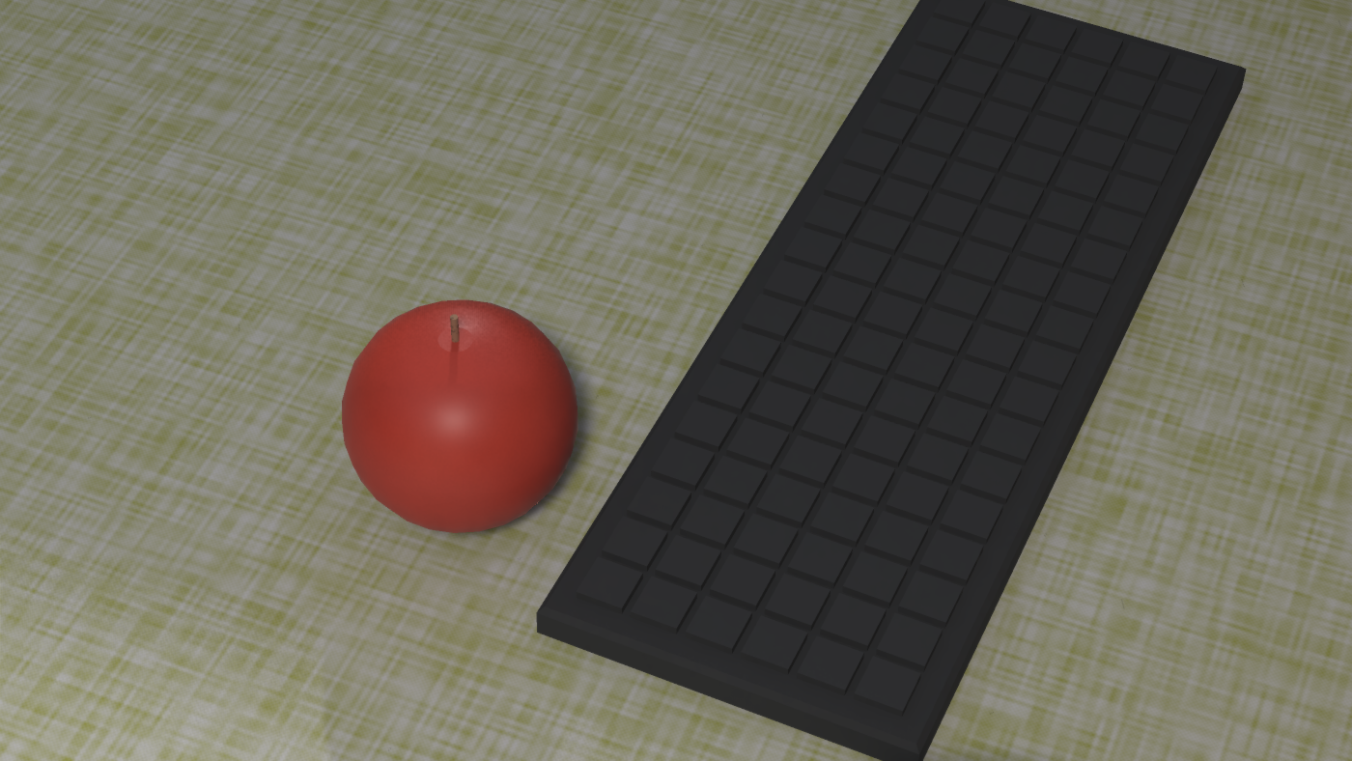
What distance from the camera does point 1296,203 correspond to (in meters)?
1.009

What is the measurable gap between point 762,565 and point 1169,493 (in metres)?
0.148

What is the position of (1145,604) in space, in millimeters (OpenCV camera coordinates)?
(153, 73, 875)

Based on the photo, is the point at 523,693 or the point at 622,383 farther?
the point at 622,383

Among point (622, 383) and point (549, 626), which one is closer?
point (549, 626)

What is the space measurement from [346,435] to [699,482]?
0.117 metres

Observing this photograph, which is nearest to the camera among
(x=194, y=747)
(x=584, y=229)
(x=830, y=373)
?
(x=194, y=747)

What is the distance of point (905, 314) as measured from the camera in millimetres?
941

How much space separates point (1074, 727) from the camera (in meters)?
0.840

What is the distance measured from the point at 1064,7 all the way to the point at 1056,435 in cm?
25.0

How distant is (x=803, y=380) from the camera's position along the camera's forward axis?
0.919 m

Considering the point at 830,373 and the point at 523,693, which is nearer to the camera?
the point at 523,693

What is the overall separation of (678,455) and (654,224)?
0.132 meters

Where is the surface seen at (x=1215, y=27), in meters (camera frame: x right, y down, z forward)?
(0.217, -0.142, 1.080)

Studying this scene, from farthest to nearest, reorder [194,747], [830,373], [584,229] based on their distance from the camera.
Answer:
1. [584,229]
2. [830,373]
3. [194,747]

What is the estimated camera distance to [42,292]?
96.7 cm

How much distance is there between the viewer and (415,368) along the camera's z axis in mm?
848

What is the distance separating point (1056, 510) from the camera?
902 millimetres

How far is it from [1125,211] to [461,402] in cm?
27.9

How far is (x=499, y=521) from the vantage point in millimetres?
868

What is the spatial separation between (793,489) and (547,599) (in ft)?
0.299

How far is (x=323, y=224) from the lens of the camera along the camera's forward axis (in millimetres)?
993

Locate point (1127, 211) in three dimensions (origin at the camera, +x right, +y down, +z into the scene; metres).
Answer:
(0.165, -0.062, 0.982)
